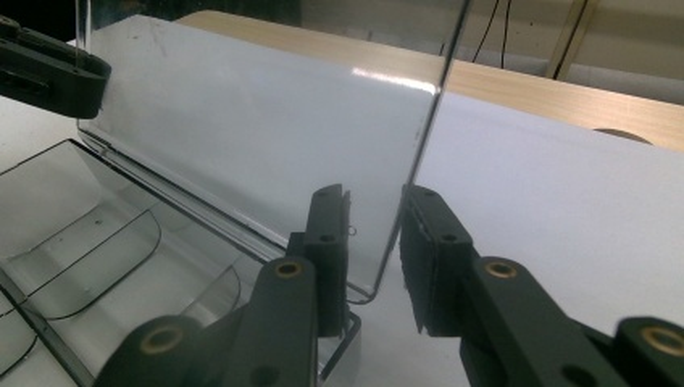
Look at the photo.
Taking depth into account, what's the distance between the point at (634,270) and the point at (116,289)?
Approximately 24.0 centimetres
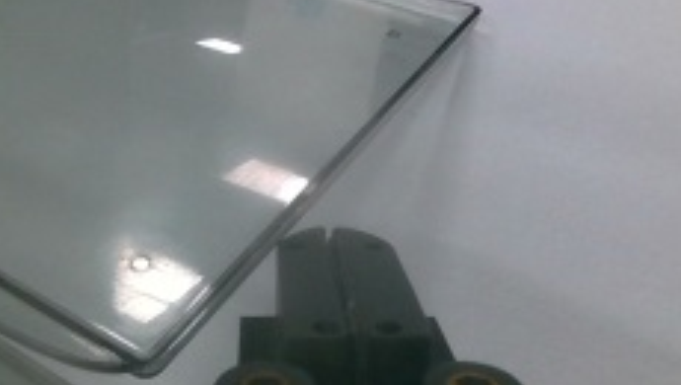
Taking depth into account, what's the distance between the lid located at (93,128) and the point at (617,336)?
Approximately 12.0 centimetres
